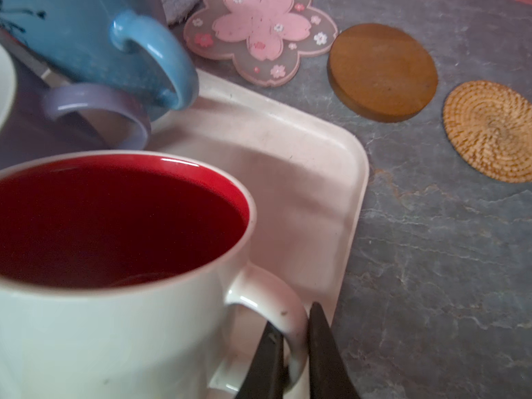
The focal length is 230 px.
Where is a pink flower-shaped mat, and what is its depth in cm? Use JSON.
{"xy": [258, 30], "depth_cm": 23.8}
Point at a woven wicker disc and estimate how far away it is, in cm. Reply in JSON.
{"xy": [497, 131], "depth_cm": 22.3}
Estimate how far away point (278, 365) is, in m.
0.067
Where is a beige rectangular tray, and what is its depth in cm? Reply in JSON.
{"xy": [287, 154], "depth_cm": 19.6}
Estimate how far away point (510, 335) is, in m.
0.170
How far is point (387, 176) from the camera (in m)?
0.202
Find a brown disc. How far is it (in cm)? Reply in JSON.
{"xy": [382, 72], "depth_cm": 22.5}
